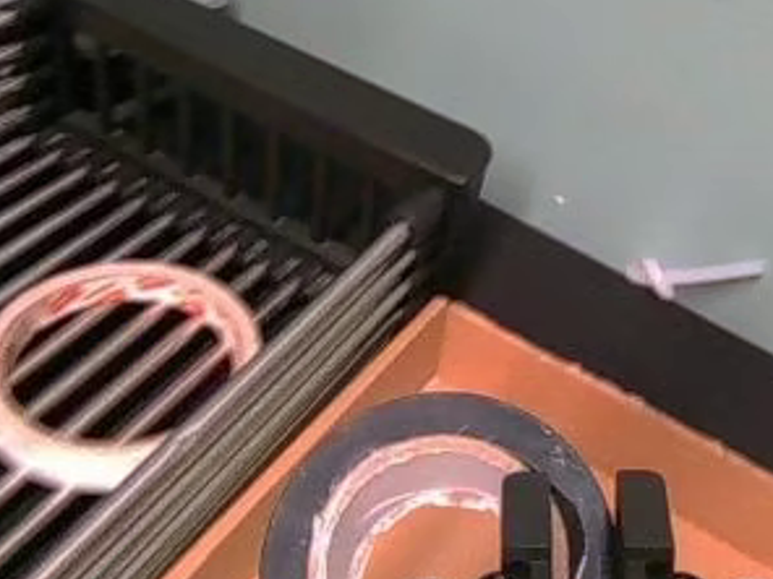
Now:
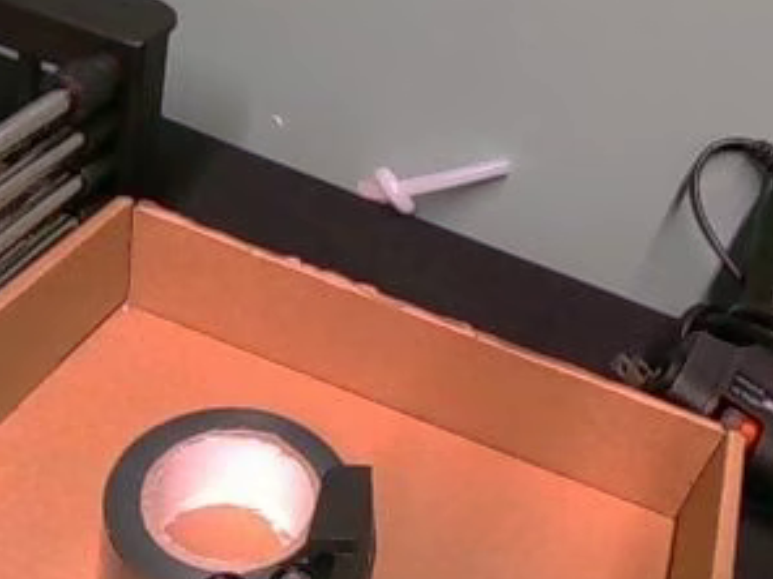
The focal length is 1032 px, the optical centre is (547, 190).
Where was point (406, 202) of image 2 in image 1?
[667, 289]
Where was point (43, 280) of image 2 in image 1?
[380, 374]
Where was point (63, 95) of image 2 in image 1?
[405, 227]
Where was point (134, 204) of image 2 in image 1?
[448, 305]
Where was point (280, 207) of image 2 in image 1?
[559, 286]
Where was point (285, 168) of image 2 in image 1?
[564, 245]
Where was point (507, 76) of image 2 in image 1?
[770, 194]
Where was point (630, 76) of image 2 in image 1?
out of view
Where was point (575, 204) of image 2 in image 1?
out of view
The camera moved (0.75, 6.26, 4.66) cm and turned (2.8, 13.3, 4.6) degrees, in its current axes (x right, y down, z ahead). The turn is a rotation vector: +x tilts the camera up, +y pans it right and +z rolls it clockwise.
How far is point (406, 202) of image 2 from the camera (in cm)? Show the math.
In image 1: (667, 289)
Lens distortion: small
Without the rotation = (667, 289) rotated by (-2.8, -13.3, -4.6) degrees = (436, 340)
Parallax in y = 340 - 202 = 138 px
Pixels from centre = 340 - 190 = 150 px
Depth = (focal length × move down - pixels from centre × move ahead) / parallax = (1032 × 6.26 - 150 × 4.66) / 138 = (6460.32 - 699) / 138 = 5761.32 / 138 = 41.7 cm
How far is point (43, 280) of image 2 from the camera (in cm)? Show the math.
In image 1: (380, 374)
Lens distortion: small
Without the rotation = (380, 374) rotated by (-2.8, -13.3, -4.6) degrees = (136, 465)
Parallax in y = 465 - 280 = 185 px
Pixels from centre = 465 - 190 = 275 px
Depth = (focal length × move down - pixels from centre × move ahead) / parallax = (1032 × 6.26 - 275 × 4.66) / 185 = (6460.32 - 1281.5) / 185 = 5178.82 / 185 = 28.0 cm
